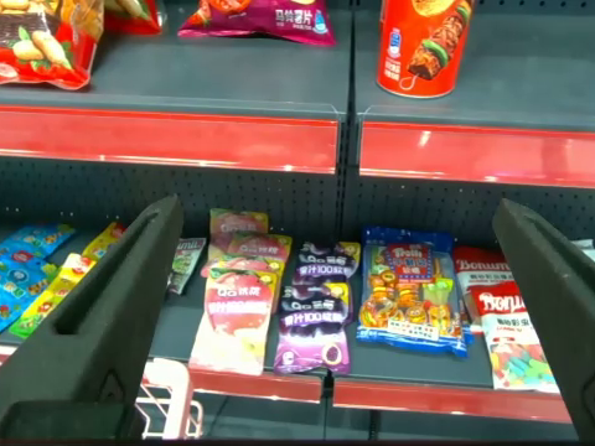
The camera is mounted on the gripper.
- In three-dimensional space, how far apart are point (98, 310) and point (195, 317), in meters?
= 0.593
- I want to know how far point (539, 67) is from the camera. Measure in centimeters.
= 36.3
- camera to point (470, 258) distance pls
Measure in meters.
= 0.721
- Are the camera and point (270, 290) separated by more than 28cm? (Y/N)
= Y
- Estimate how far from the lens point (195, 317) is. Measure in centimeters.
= 64.6
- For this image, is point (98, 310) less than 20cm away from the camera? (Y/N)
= Y
